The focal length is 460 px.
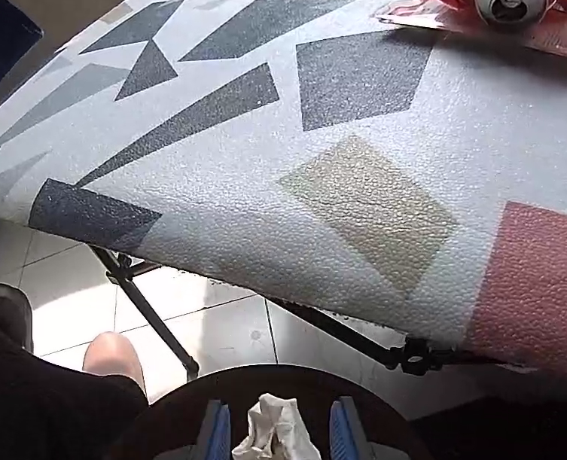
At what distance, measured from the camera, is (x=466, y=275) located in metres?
0.164

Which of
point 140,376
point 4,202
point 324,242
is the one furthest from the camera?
point 140,376

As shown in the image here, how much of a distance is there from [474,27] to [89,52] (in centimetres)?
40.4

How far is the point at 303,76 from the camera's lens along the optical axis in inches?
11.63

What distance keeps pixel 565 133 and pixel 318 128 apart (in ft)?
0.436

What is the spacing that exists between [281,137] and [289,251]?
8.0cm

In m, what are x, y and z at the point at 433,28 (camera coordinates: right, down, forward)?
(0.103, -0.145, 0.293)

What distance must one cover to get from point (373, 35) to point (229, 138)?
150 mm

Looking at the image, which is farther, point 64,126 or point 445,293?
point 64,126

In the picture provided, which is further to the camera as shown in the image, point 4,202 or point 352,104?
point 4,202

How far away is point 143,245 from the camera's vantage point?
0.227 m

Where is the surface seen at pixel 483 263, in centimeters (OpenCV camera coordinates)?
(7.6, 1.1, 16.4)

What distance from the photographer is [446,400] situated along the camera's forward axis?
0.598 meters

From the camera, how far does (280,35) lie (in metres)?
0.361

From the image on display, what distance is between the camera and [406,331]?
0.167 m

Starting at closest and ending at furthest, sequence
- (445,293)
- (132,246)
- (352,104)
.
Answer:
(445,293) < (132,246) < (352,104)

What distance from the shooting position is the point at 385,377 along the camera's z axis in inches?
25.65

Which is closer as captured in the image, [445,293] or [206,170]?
[445,293]

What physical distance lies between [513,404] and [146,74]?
23.21 inches

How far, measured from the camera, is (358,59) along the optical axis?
11.78 inches

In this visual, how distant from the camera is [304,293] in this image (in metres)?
0.187

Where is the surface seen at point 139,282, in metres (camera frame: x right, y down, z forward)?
(-0.292, 0.102, 0.907)

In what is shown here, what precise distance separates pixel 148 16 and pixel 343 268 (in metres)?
0.470
